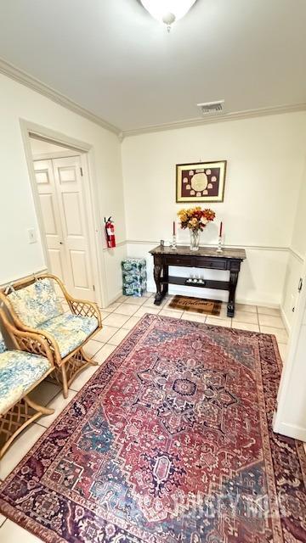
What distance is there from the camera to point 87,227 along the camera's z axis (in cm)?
296

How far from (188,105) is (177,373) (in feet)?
9.17

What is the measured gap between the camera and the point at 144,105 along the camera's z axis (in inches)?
94.7

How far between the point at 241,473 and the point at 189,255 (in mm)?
2142

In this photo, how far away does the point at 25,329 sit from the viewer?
5.44ft

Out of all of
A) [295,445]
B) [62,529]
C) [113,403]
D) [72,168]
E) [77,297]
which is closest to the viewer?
[62,529]

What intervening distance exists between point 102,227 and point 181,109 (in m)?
1.70

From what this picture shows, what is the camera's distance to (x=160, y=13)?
1203 millimetres

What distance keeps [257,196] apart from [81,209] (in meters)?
2.34

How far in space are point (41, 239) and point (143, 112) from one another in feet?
6.18

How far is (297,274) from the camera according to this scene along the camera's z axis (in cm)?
242

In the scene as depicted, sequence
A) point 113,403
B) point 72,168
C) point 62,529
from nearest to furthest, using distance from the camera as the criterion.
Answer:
point 62,529 → point 113,403 → point 72,168

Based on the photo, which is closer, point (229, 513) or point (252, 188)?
point (229, 513)

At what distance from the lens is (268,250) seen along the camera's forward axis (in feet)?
9.75

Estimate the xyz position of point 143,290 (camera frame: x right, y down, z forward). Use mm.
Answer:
(-164, 321, 3699)

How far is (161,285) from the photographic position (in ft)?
10.9

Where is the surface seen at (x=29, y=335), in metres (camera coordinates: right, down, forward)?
(-0.89, 0.46, 1.58)

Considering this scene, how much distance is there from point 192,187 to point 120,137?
132cm

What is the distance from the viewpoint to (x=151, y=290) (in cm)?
380

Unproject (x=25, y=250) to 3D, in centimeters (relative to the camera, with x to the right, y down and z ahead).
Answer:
(-114, -19, 198)

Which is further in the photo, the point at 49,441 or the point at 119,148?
the point at 119,148

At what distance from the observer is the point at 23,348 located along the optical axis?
1.71 m
